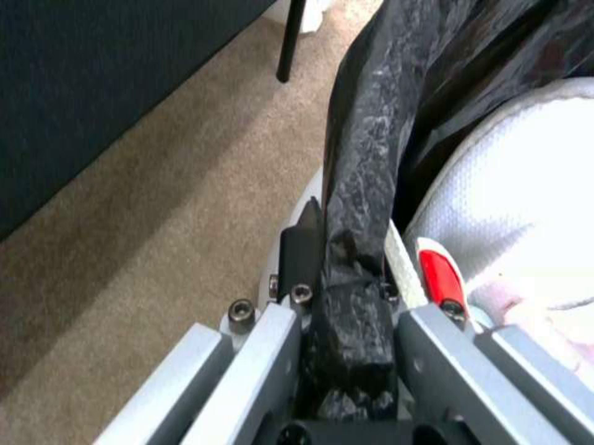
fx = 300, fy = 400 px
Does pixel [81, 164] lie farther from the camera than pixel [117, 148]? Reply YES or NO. NO
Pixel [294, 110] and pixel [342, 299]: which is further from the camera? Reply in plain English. That would be pixel [294, 110].
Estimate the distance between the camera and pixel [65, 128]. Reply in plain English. Around 20.3 centimeters.
